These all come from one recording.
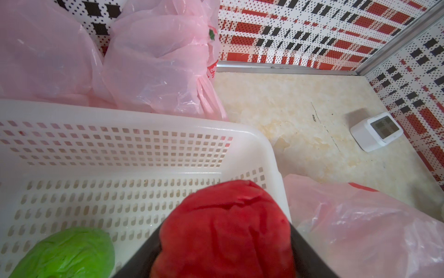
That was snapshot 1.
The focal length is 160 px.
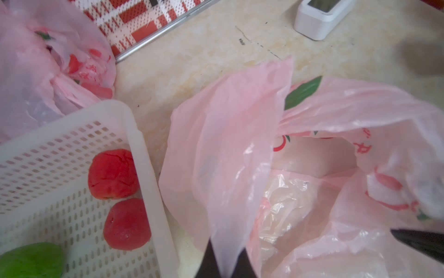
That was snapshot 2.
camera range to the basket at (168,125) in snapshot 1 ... 0.184 meters
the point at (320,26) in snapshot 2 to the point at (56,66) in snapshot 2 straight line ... 0.460 meters
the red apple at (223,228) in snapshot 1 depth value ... 0.065 meters
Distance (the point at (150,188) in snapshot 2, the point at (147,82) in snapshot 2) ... 0.260 meters
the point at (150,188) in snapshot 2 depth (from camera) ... 0.161 meters
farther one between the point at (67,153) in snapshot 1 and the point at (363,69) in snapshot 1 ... the point at (363,69) in snapshot 1
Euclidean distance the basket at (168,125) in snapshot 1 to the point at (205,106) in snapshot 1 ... 0.066 meters
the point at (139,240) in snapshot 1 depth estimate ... 0.210 meters
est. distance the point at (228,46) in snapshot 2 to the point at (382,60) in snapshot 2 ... 0.310 meters
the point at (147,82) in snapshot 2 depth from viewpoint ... 0.342 meters
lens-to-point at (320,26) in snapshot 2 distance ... 0.314 meters
